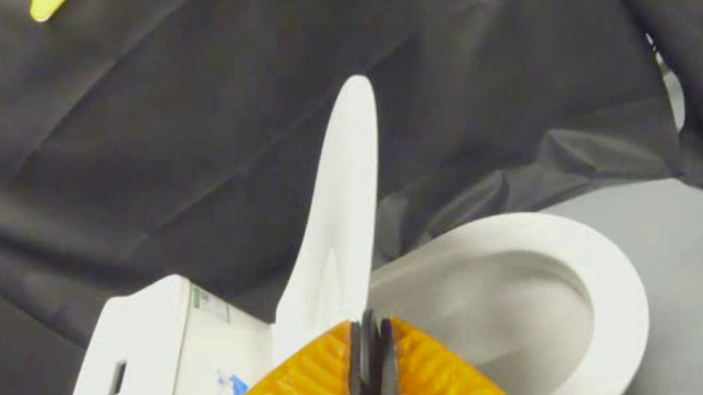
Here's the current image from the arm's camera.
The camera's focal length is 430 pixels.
Could you estimate how far point column 244, row 337 is from the camera? 59.5 cm
How distant is the seat @ column 614, row 309 from point column 389, row 109? 77.2 cm
How far is the seat @ column 614, row 309 from me, looking through this camera? 36.9 cm
Please identify which of point column 604, row 204 and point column 674, row 358 is nearest the camera. Point column 674, row 358
Need depth of point column 671, row 25 from the camera. 58.4 cm
